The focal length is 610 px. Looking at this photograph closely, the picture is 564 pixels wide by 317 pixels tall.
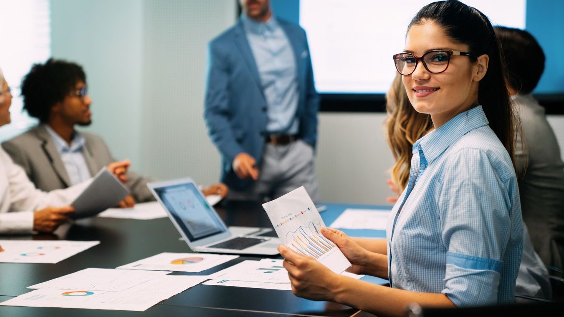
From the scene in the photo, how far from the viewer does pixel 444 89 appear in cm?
125

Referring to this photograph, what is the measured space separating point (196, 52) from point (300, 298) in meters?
3.69

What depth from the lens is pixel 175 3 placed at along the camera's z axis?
477 cm

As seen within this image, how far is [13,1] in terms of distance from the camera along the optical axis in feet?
14.0

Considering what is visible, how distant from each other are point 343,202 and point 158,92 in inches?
67.7

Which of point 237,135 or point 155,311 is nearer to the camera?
point 155,311

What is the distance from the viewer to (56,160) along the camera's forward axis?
293 centimetres

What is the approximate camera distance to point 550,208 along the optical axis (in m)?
2.26

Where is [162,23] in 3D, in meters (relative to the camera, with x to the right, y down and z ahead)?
(-0.95, -1.07, 4.82)

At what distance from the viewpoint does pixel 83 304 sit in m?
1.30

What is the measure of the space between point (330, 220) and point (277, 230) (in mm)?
1251

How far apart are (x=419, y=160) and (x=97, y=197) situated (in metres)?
1.56

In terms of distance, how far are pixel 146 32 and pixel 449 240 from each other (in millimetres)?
4128

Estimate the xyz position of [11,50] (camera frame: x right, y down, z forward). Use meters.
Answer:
(-1.89, -0.76, 4.25)

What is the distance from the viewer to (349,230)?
2281 millimetres

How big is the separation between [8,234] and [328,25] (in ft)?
9.82

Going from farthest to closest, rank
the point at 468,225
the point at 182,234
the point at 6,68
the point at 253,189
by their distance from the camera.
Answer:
the point at 6,68, the point at 253,189, the point at 182,234, the point at 468,225

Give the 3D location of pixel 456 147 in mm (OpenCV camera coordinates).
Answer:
(347, -21, 1207)

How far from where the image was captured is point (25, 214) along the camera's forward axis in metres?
2.28

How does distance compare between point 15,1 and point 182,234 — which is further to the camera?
point 15,1

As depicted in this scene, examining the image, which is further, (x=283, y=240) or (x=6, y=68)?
(x=6, y=68)

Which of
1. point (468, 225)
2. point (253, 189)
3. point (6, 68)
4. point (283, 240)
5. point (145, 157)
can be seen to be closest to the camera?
point (468, 225)

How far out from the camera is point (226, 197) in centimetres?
336
